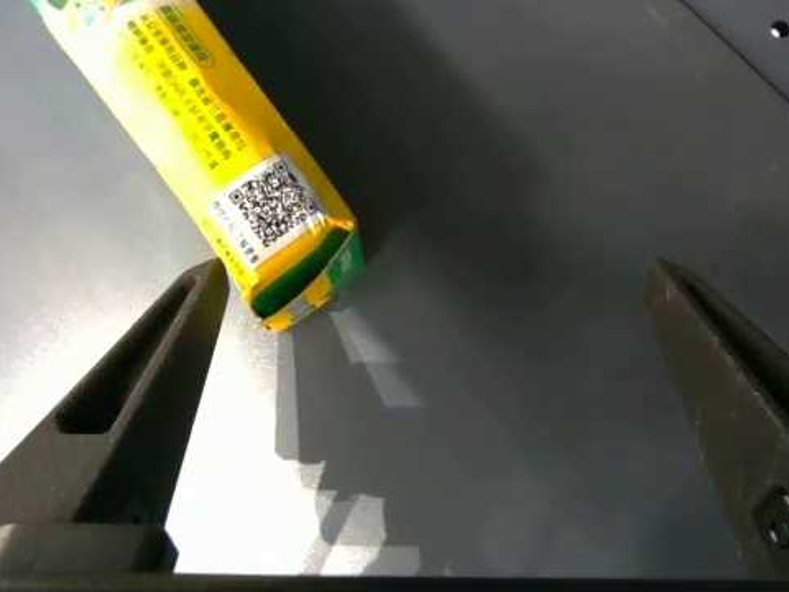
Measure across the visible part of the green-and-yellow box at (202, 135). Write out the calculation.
Physical size ≈ 3.2 cm
Edges: (156, 169), (263, 92)
Apparent size = √((263 - 156)² + (169 - 92)²) = 132 px
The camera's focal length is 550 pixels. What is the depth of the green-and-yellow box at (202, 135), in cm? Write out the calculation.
Distance from the camera = focal length × physical size / apparent size = 550 × 3.2 / 132 = 13.3 cm
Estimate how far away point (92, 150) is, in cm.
17.5
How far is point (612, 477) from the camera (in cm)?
15.9
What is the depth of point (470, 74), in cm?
17.9
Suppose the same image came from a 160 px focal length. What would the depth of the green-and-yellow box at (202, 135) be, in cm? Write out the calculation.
Distance from the camera = focal length × physical size / apparent size = 160 × 3.2 / 132 = 3.9 cm
